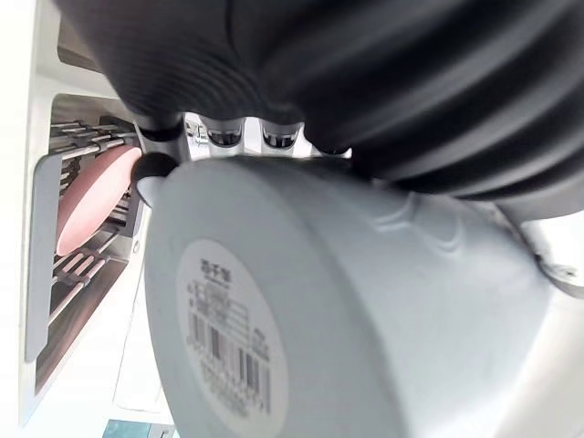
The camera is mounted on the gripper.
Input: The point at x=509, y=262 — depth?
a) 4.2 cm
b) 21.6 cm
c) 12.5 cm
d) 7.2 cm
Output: d) 7.2 cm
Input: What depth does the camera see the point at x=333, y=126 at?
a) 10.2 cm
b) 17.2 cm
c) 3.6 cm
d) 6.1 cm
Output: d) 6.1 cm
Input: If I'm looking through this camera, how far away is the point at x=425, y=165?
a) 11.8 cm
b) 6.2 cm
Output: b) 6.2 cm
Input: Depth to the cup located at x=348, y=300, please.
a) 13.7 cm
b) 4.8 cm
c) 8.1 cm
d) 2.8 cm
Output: b) 4.8 cm
